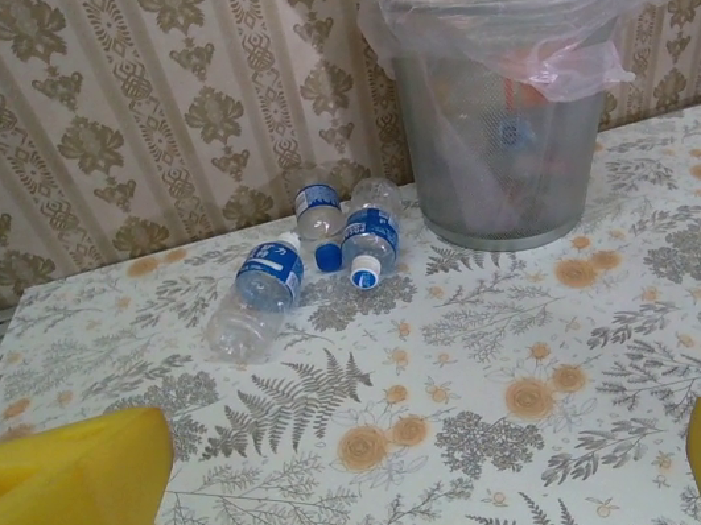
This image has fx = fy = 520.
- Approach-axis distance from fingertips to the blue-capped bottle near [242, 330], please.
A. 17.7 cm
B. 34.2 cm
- B
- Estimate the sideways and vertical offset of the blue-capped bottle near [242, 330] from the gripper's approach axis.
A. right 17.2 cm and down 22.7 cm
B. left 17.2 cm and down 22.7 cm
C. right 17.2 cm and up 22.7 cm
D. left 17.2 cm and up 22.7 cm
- B
